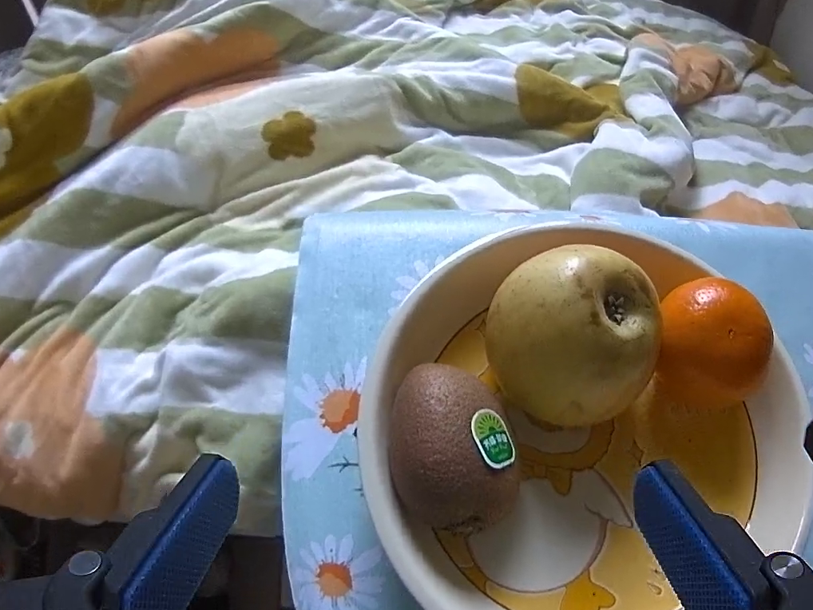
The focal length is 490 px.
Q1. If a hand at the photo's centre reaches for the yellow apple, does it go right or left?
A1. right

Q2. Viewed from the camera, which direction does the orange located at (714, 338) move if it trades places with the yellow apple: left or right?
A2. left

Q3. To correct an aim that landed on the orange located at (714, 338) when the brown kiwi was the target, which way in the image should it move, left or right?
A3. left

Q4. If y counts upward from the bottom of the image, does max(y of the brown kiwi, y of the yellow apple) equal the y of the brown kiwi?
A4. no

